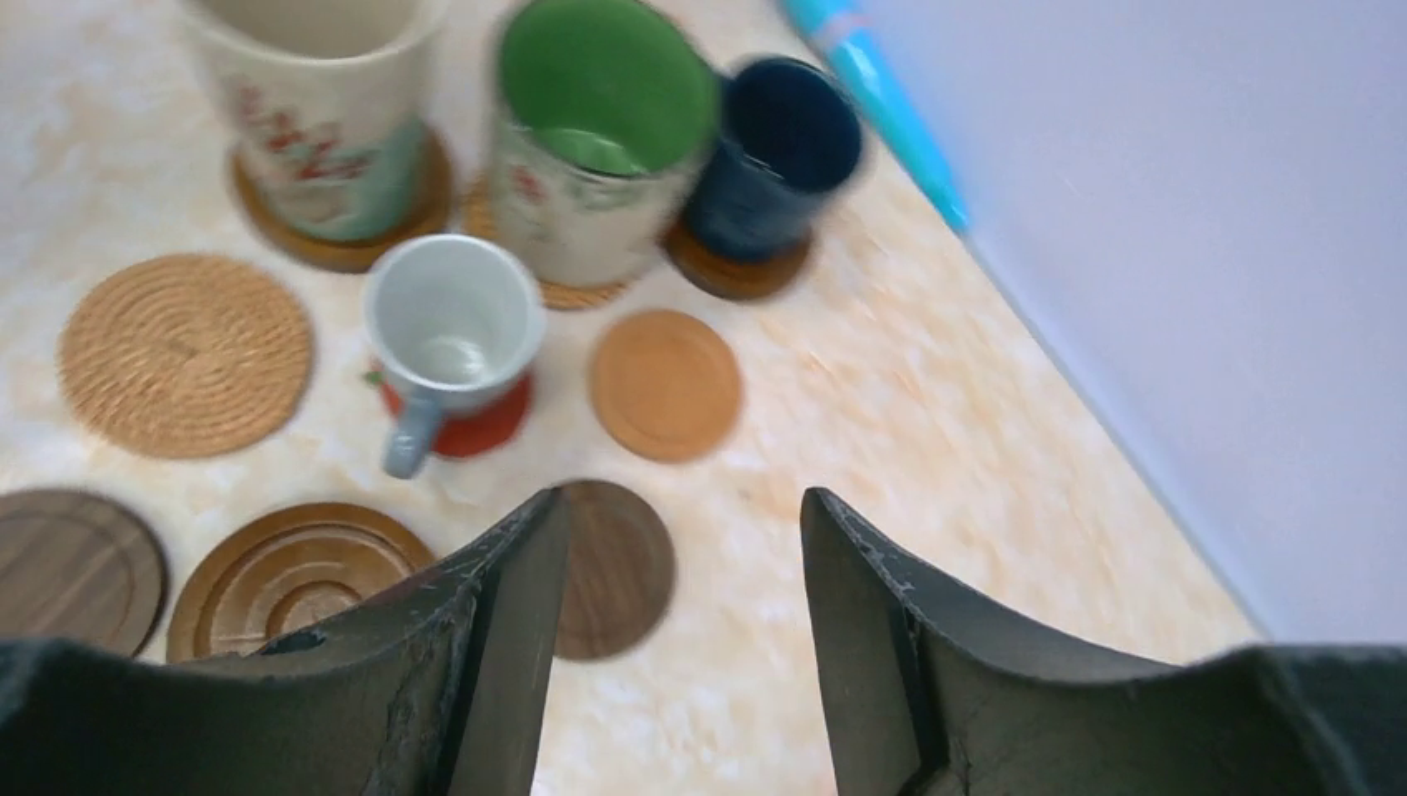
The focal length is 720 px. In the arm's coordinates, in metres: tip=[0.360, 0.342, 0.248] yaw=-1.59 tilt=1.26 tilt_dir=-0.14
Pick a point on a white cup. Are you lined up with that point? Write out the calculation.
White cup: at (452, 297)
Going straight down, the gripper lands at: (521, 604)
Gap right in the picture ≈ -0.051 m
Gap up in the picture ≈ 0.129 m
Picture right, in the arm's axes = (cos(yaw), sin(yaw)) = (cos(-1.59), sin(-1.59)) = (-0.019, -1.000)
Picture up, in the arm's axes = (-sin(yaw), cos(yaw)) = (1.000, -0.019)
Move = gap right × picture right + gap up × picture up = -0.051 × (-0.019, -1.000) + 0.129 × (1.000, -0.019) = (0.130, 0.049) m
Target = tip + move = (0.360, 0.342) + (0.130, 0.049) = (0.490, 0.391) m
Length of the move = √(0.130² + 0.049²) = 0.139 m
Lined up (within 0.02 m)? 0.139 ≥ 0.02, so no
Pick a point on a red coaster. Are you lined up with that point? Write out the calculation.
Red coaster: at (472, 435)
Going straight down, the gripper lands at: (521, 604)
Gap right in the picture ≈ -0.033 m
Gap up in the picture ≈ 0.081 m
Picture right, in the arm's axes = (cos(yaw), sin(yaw)) = (cos(-1.59), sin(-1.59)) = (-0.019, -1.000)
Picture up, in the arm's axes = (-sin(yaw), cos(yaw)) = (1.000, -0.019)
Move = gap right × picture right + gap up × picture up = -0.033 × (-0.019, -1.000) + 0.081 × (1.000, -0.019) = (0.082, 0.031) m
Target = tip + move = (0.360, 0.342) + (0.082, 0.031) = (0.442, 0.373) m
Length of the move = √(0.082² + 0.031²) = 0.088 m
Lined up (within 0.02 m)? 0.088 ≥ 0.02, so no
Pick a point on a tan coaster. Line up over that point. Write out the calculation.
Tan coaster: at (188, 335)
Going straight down, the gripper lands at: (521, 604)
Gap right in the picture ≈ -0.164 m
Gap up in the picture ≈ 0.114 m
Picture right, in the arm's axes = (cos(yaw), sin(yaw)) = (cos(-1.59), sin(-1.59)) = (-0.019, -1.000)
Picture up, in the arm's axes = (-sin(yaw), cos(yaw)) = (1.000, -0.019)
Move = gap right × picture right + gap up × picture up = -0.164 × (-0.019, -1.000) + 0.114 × (1.000, -0.019) = (0.117, 0.162) m
Target = tip + move = (0.360, 0.342) + (0.117, 0.162) = (0.477, 0.504) m
Length of the move = √(0.117² + 0.162²) = 0.200 m
Lined up already (within 0.02 m)? 0.200 ≥ 0.02, so no
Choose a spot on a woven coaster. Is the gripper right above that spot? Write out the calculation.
Woven coaster: at (564, 297)
Going straight down, the gripper lands at: (521, 604)
Gap right in the picture ≈ 0.008 m
Gap up in the picture ≈ 0.166 m
Picture right, in the arm's axes = (cos(yaw), sin(yaw)) = (cos(-1.59), sin(-1.59)) = (-0.019, -1.000)
Picture up, in the arm's axes = (-sin(yaw), cos(yaw)) = (1.000, -0.019)
Move = gap right × picture right + gap up × picture up = 0.008 × (-0.019, -1.000) + 0.166 × (1.000, -0.019) = (0.166, -0.011) m
Target = tip + move = (0.360, 0.342) + (0.166, -0.011) = (0.526, 0.331) m
Length of the move = √(0.166² + (-0.011)²) = 0.166 m
Lined up (within 0.02 m)? 0.166 ≥ 0.02, so no
